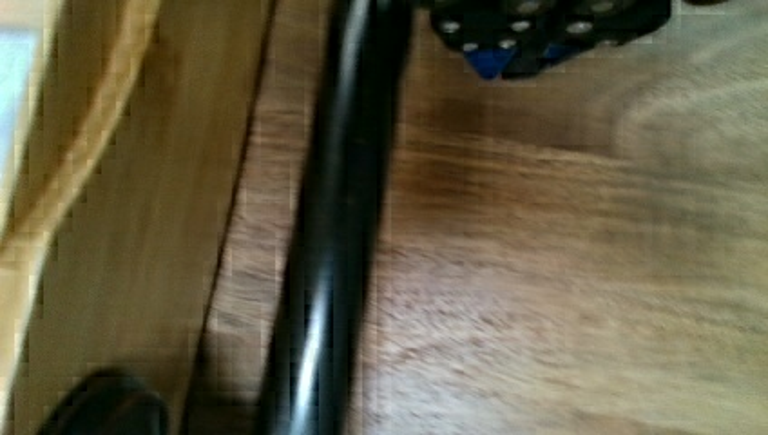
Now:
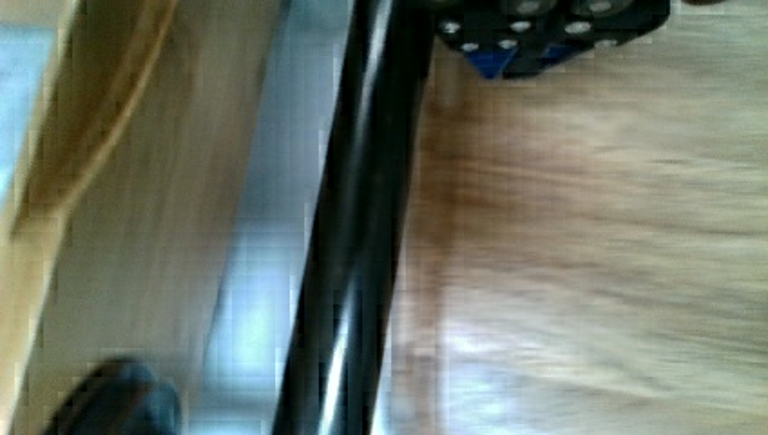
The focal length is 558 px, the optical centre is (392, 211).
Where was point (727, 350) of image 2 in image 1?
hidden
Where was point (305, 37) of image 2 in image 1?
out of view
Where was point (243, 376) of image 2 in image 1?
out of view
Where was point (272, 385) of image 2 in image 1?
out of view
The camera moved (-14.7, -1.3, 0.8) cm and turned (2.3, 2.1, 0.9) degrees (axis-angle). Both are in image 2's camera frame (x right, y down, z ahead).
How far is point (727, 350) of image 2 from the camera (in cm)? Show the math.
In image 1: hidden, so can't triangulate
Depth ~ 18.7 cm
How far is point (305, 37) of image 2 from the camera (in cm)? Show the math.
In image 1: out of view, so can't triangulate
Depth ~ 21.1 cm
